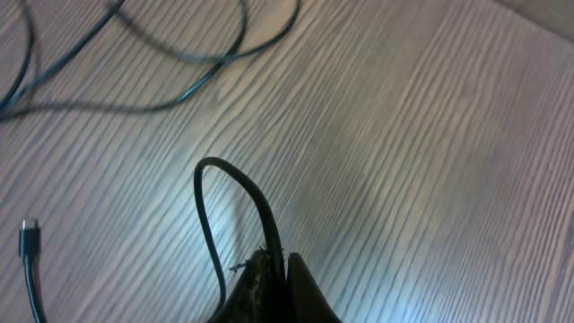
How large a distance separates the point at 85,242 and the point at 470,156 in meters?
0.372

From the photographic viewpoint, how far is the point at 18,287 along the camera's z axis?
0.243 meters

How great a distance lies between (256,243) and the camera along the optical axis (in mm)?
263

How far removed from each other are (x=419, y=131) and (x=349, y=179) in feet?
0.292

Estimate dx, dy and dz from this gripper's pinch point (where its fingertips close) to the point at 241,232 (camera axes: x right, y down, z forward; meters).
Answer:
(-0.039, 0.031, 0.168)

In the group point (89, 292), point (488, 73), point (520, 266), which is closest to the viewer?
point (89, 292)

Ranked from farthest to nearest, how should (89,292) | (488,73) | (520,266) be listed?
1. (488,73)
2. (520,266)
3. (89,292)

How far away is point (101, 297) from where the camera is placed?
0.806 feet

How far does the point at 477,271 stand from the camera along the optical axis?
273mm

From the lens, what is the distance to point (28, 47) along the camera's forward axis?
0.277 m

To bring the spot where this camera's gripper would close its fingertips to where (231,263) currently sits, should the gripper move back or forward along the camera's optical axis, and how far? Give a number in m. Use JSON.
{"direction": "forward", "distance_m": 0.164}

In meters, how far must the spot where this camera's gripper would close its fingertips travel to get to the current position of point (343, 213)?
0.187

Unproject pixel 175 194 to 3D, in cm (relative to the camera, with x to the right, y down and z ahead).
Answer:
(-9.9, 3.1, 26.4)

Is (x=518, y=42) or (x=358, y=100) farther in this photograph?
(x=518, y=42)

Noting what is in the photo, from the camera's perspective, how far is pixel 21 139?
263 mm

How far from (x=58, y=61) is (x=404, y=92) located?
0.342m

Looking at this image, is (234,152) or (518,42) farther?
(518,42)

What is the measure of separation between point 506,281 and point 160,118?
1.189 ft

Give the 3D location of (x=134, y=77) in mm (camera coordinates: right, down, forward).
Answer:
(-146, -80, 280)

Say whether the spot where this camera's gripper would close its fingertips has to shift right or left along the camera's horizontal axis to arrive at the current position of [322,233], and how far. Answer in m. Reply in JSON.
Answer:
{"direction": "right", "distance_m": 0.035}

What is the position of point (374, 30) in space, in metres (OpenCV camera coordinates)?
(0.095, -0.137, 0.308)

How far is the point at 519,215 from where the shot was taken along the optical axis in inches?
11.25

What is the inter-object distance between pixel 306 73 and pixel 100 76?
0.199 m

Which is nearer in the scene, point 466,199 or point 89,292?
point 89,292

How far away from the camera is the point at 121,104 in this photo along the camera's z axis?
0.901 ft

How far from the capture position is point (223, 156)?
10.76 inches

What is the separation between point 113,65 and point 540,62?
1.470 feet
